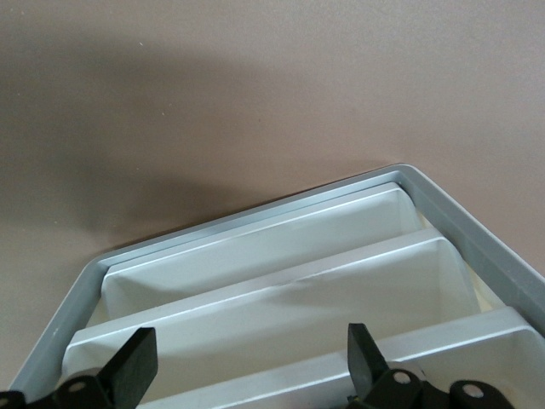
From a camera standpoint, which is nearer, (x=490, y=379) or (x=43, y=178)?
(x=490, y=379)

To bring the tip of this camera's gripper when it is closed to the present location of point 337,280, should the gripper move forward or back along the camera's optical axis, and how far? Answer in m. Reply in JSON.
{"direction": "forward", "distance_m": 0.039}

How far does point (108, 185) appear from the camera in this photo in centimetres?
26.0

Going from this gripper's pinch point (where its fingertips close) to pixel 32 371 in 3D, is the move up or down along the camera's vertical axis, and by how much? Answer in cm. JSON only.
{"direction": "down", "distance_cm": 3.4}

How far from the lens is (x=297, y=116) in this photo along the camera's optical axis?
24.2 centimetres

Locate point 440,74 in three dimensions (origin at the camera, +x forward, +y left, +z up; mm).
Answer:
(232, -117, 95)

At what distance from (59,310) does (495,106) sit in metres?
0.355

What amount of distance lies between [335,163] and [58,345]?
0.233 meters

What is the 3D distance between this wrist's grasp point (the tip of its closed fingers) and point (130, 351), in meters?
0.059

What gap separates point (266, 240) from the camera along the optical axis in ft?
0.873

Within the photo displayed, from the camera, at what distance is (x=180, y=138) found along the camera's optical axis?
0.245 metres

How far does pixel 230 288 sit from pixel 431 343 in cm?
11.9

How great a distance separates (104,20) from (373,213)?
22.6cm

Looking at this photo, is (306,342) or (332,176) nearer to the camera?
(306,342)

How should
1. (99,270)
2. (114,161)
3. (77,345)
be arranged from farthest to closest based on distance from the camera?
(99,270) > (114,161) > (77,345)

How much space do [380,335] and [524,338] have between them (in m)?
0.099

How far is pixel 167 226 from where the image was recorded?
28.5 cm

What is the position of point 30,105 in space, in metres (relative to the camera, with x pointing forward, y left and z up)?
(0.225, 0.169, 0.071)

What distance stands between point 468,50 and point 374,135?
0.082 meters

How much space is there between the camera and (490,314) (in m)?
0.149

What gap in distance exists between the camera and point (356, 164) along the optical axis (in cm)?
26.6

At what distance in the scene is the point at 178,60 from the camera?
0.710 ft

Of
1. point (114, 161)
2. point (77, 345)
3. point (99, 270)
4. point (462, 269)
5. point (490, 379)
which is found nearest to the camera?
point (490, 379)

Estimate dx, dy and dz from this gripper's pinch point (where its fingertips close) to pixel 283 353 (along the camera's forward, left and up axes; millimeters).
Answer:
(63, -16, -38)

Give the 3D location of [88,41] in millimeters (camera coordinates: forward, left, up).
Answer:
(207, 118, 106)

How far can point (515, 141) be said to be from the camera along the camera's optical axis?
0.264 metres

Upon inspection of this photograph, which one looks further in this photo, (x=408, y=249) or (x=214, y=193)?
(x=214, y=193)
